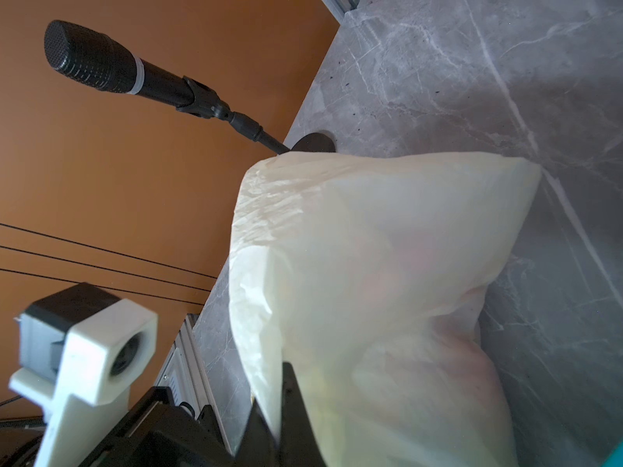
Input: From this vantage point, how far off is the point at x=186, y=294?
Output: 59.5 cm
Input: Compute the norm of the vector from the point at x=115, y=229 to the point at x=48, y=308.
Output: 45.0 cm
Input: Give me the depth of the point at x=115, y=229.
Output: 46.2 cm
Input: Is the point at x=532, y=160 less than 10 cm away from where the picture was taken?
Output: nope
